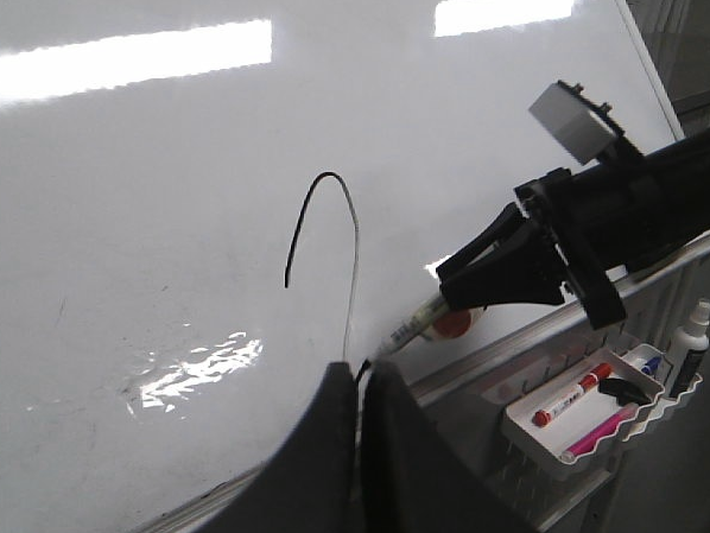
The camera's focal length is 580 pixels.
which farther point (520,527) vs point (303,134) ... Point (303,134)
distance camera to point (464,308) ... 390 mm
depth reading for point (258,226) ... 401 mm
point (153,138) z-depth ... 376 mm
point (432,524)-point (102,108) closer to camera ... Point (432,524)
Euclidean distance point (303,134) to point (153,138) ... 109 mm
